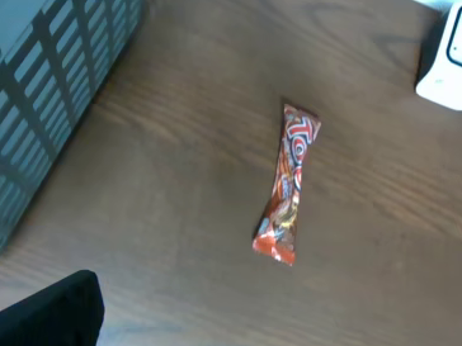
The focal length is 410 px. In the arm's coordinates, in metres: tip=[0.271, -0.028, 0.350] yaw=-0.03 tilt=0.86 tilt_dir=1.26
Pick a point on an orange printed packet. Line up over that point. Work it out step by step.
Orange printed packet: pixel (273, 242)
Where the gripper would land: (183, 299)
Offset right in the picture ≈ 0.089 m
Offset up in the picture ≈ 0.061 m
Picture right, in the arm's axes = (cos(yaw), sin(yaw)) = (cos(-0.03), sin(-0.03)) = (1.000, -0.030)
Picture up, in the arm's axes = (-sin(yaw), cos(yaw)) = (0.030, 1.000)
Move = offset right · picture right + offset up · picture up = 0.089 · (1.000, -0.030) + 0.061 · (0.030, 1.000) = (0.091, 0.058) m
Goal = tip + move = (0.271, -0.028) + (0.091, 0.058) = (0.362, 0.030) m
Length of the move = √(0.091² + 0.058²) = 0.108 m
Lined up before the move (within 0.02 m)? 0.108 ≥ 0.02, so no
